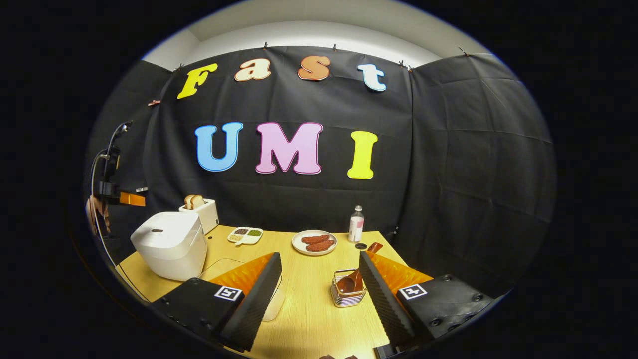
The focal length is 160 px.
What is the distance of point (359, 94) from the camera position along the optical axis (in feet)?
2.72

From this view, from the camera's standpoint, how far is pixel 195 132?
2.239ft

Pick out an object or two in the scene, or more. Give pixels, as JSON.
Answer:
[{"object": "wire chopstick holder", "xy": [348, 294]}, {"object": "clear rice container", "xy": [271, 304]}]

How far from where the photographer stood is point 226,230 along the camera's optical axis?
696mm

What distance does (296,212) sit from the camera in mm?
864

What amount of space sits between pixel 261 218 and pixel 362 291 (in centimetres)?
70.9

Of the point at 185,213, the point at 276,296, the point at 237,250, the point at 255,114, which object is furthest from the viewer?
the point at 255,114

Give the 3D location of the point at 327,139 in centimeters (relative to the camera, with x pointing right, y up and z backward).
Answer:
(4.2, 26.9, -83.5)

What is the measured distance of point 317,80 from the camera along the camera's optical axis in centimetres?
77.6

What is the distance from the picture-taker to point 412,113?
907 millimetres

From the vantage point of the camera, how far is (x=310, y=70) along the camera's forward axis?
764 mm

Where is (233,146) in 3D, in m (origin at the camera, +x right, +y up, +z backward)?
(-0.471, 0.227, -0.757)

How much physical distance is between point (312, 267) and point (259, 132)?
2.495 ft

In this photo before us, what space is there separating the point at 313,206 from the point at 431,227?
718 millimetres

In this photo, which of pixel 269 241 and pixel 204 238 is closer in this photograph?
pixel 204 238

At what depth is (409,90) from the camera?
2.866ft

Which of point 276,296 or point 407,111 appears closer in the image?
point 276,296

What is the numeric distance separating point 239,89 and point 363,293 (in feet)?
3.87
